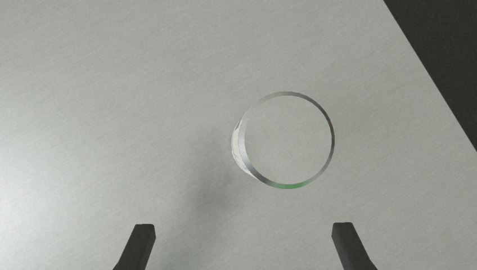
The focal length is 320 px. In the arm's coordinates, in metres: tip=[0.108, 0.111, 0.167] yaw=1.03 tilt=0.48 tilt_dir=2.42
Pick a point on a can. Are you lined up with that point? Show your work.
Can: at (284, 140)
Spot straight below the gripper: (224, 182)
Gap right in the picture ~ 0.041 m
Gap up in the picture ~ 0.041 m
Picture right, in the arm's axes = (cos(yaw), sin(yaw)) = (cos(1.03), sin(1.03)) = (0.515, 0.857)
Picture up, in the arm's axes = (-sin(yaw), cos(yaw)) = (-0.857, 0.515)
Move = gap right * picture right + gap up * picture up = 0.041 * (0.515, 0.857) + 0.041 * (-0.857, 0.515) = (-0.014, 0.056) m
New position = tip + move = (0.108, 0.111) + (-0.014, 0.056) = (0.094, 0.167) m
Distance to move = sqrt((-0.014)**2 + 0.056**2) = 0.058 m
Lined up (within 0.02 m)? 0.058 >= 0.02, so no
